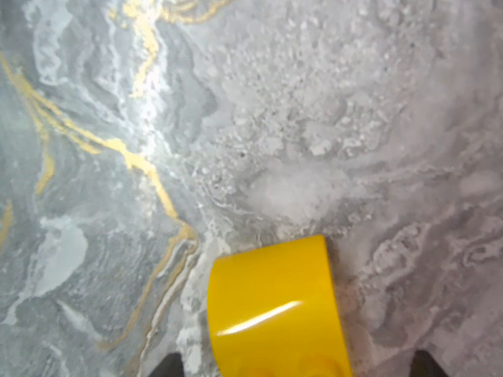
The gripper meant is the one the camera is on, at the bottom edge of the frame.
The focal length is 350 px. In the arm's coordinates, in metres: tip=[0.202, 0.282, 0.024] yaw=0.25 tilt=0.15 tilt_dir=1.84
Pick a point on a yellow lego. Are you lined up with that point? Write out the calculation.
Yellow lego: pixel (279, 347)
Going straight down, the gripper lands at: (290, 372)
Error right in the picture: about -0.003 m
Error up in the picture: about 0.014 m
Picture right, in the arm's axes = (cos(yaw), sin(yaw)) = (cos(0.25), sin(0.25)) = (0.969, 0.247)
Picture up, in the arm's axes = (-sin(yaw), cos(yaw)) = (-0.247, 0.969)
Move = error right * picture right + error up * picture up = -0.003 * (0.969, 0.247) + 0.014 * (-0.247, 0.969) = (-0.006, 0.013) m
Goal = tip + move = (0.202, 0.282) + (-0.006, 0.013) = (0.196, 0.295) m
Distance to move = sqrt((-0.006)^2 + 0.013^2) = 0.014 m
Lined up (within 0.02 m)? 0.014 < 0.02, so yes
